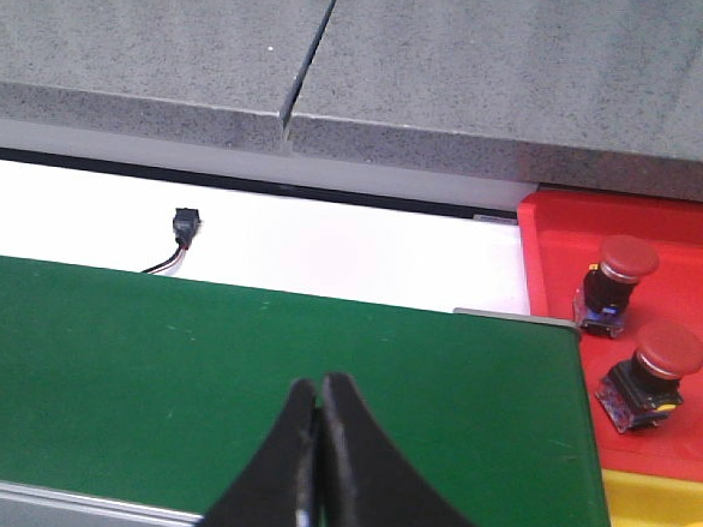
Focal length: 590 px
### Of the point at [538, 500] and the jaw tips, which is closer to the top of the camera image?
the jaw tips

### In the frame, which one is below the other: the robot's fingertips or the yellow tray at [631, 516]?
the yellow tray at [631, 516]

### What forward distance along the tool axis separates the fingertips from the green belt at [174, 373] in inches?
7.9

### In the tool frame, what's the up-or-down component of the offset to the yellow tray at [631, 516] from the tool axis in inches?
down by 7.7

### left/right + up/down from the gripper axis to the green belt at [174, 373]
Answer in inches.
left by 3.4; down by 4.4

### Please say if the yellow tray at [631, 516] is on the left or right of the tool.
right

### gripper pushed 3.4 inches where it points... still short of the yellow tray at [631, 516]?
yes

